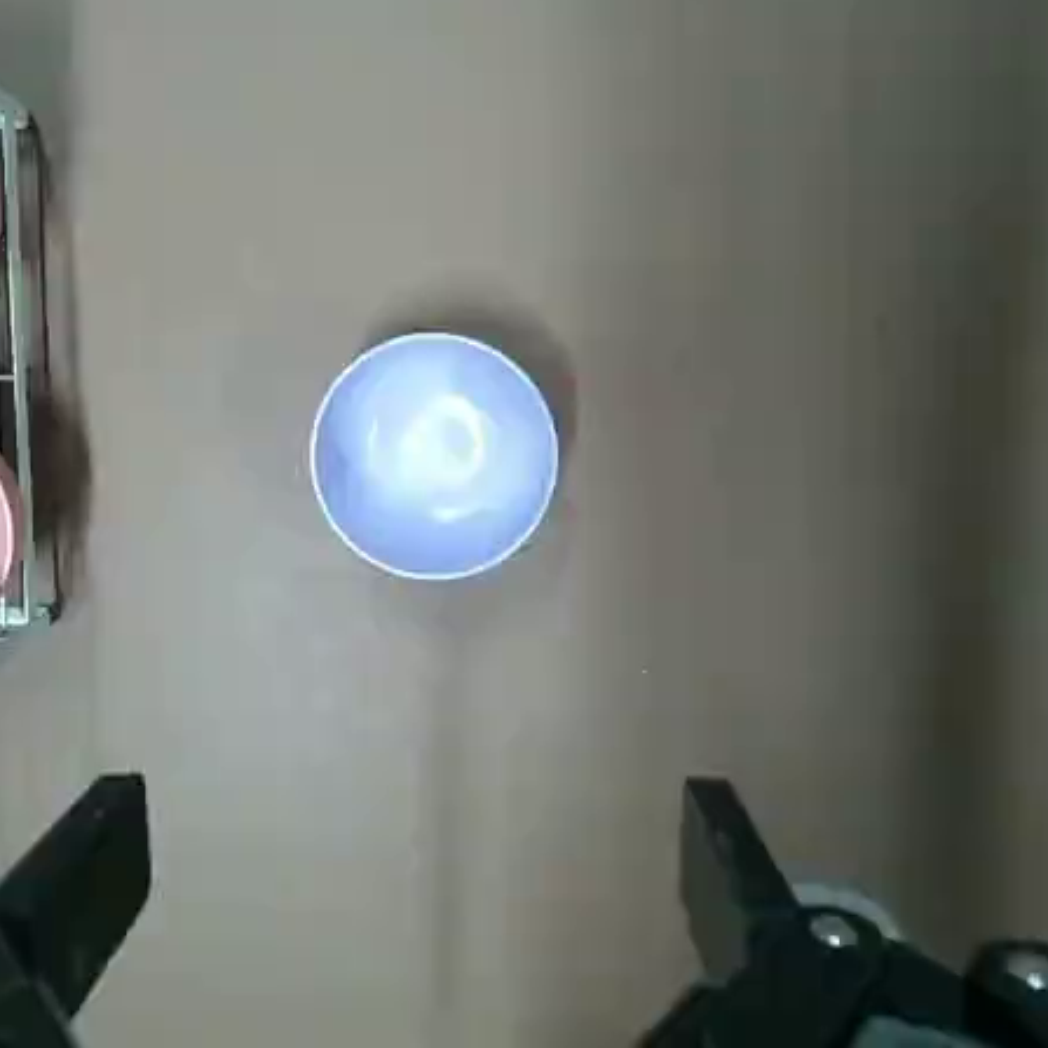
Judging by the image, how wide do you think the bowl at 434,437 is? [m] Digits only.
0.138
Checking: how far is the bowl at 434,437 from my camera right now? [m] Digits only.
0.535
